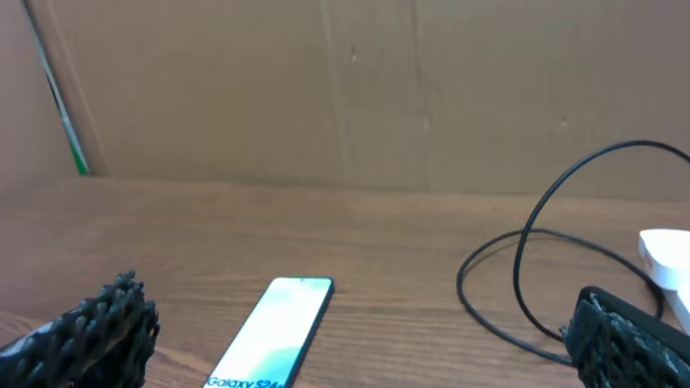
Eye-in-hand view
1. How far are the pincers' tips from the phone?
about 13.0 inches
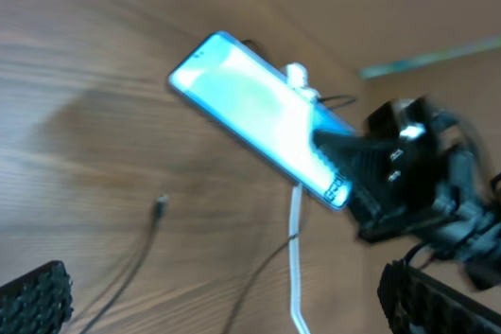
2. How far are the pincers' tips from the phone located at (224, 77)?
about 6.8 inches
